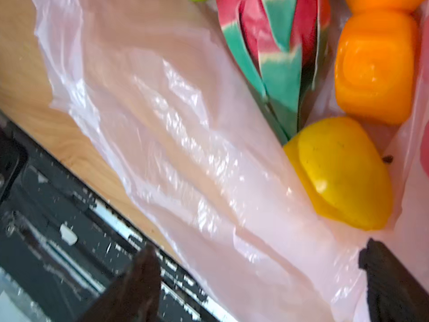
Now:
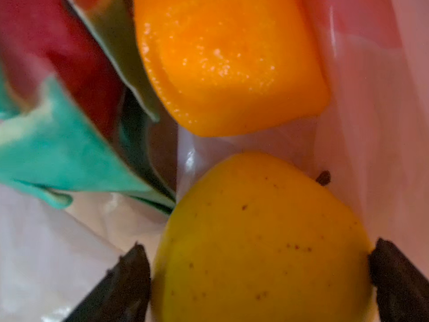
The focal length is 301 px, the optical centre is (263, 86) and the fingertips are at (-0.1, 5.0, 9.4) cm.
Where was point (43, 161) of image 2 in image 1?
[277, 76]
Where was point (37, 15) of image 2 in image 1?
[306, 21]
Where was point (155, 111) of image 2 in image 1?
[315, 82]
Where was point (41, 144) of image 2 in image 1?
[282, 68]
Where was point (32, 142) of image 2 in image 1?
[280, 66]
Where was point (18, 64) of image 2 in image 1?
[293, 35]
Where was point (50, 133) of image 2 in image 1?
[287, 66]
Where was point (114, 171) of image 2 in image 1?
[293, 97]
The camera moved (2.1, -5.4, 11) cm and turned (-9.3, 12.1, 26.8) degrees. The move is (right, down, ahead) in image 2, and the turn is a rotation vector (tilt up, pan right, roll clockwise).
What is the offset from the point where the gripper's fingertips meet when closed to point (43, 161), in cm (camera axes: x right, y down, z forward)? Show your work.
Match in image 1: (277, 76)
Lens distortion: small
Without the rotation = (277, 76) rotated by (9.3, -12.1, -26.8) degrees = (197, 37)
Shift in x = 197 - 43 = 154 px
Pixels from centre = 197 - 263 = -66 px
Depth = (focal length * move right - pixels from centre * move ahead) / shift = (301 * 2.1 - (-66) * 11) / 154 = (632.1 - (-726)) / 154 = 1358.1 / 154 = 8.8 cm
Right of the camera = (x - centre x) * depth / focal length = (43 - 263) * 8.8 / 301 = -6.4 cm
Down from the camera = (y - centre y) * depth / focal length = (161 - 86) * 8.8 / 301 = 2.2 cm
From the fingertips = (right, down, depth) - fingertips = (-6.4, 2.2, 8.8) - (-0.1, 5.0, 9.4) = (-6.3, -2.8, -0.6) cm
Would the fingertips close on that exact spot? no
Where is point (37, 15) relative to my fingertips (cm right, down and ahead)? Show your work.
Match in image 1: (306, 21)
Lens distortion: small
Without the rotation = (306, 21) rotated by (9.3, -12.1, -26.8) degrees = (197, -29)
Shift in x = 197 - 37 = 160 px
Pixels from centre = 197 - 263 = -66 px
Depth = (focal length * move right - pixels from centre * move ahead) / shift = (301 * 2.1 - (-66) * 11) / 160 = (632.1 - (-726)) / 160 = 1358.1 / 160 = 8.5 cm
Right of the camera = (x - centre x) * depth / focal length = (37 - 263) * 8.5 / 301 = -6.4 cm
Down from the camera = (y - centre y) * depth / focal length = (15 - 86) * 8.5 / 301 = -2.0 cm
From the fingertips = (right, down, depth) - fingertips = (-6.4, -2.0, 8.5) - (-0.1, 5.0, 9.4) = (-6.3, -7.0, -0.9) cm
Would the fingertips close on that exact spot? no
